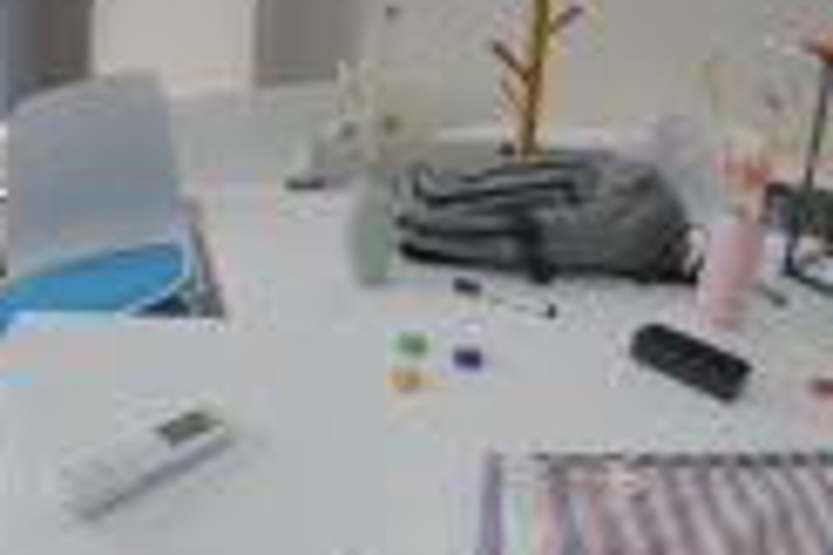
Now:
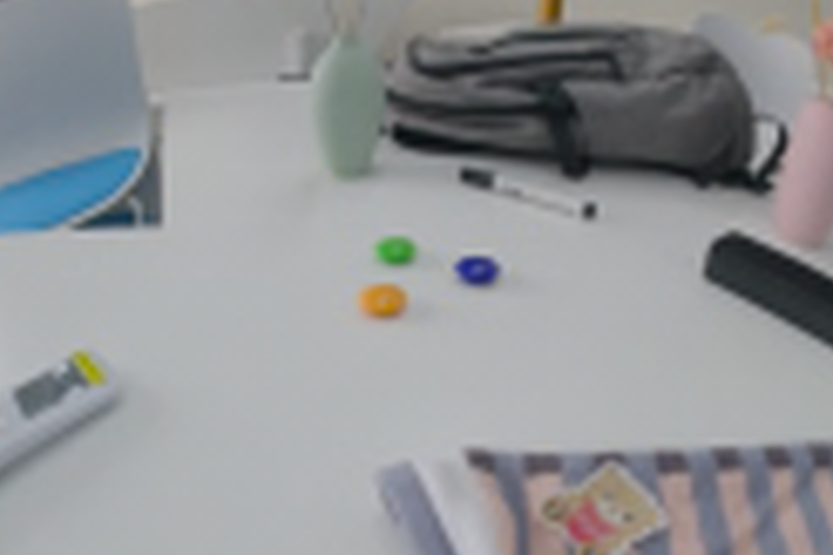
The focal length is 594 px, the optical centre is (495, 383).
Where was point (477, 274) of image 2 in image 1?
[469, 359]
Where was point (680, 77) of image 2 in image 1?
[624, 199]
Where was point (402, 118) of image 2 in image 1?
[409, 237]
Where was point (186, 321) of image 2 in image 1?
[270, 389]
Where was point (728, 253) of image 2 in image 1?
[650, 339]
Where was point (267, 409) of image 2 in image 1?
[339, 444]
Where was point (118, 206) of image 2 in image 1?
[173, 297]
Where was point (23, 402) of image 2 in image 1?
[166, 435]
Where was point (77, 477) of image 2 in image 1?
[213, 483]
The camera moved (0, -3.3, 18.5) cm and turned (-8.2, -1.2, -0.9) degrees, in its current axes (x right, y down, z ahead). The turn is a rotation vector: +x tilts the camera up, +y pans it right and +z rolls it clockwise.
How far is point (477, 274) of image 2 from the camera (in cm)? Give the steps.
Same point in image 1: (469, 359)
Lens distortion: small
Corrected for the turn = (469, 359) rotated by (8.2, 1.2, 0.9) degrees = (482, 272)
Parallax in x = 482 - 477 = 5 px, too small to triangulate
Estimated depth ≈ 40.0 cm
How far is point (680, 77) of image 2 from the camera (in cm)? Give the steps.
Same point in image 1: (624, 199)
Lens distortion: too large to triangulate
Estimated depth ≈ 58.5 cm
